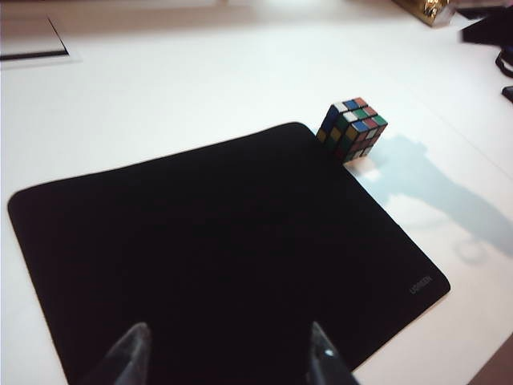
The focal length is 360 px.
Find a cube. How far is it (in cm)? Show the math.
Position in the image: (351, 127)
Endpoints: (332, 153), (367, 104)
Size in pixels = √((367 − 332)² + (153 − 104)²) = 60 px
True size ≈ 8.0 cm
Distance = focal length × true size ÷ size in pixels = 360 × 8.0 ÷ 60 = 48.0 cm
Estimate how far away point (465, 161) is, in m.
0.573
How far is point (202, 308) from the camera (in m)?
0.316
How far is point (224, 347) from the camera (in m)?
0.300
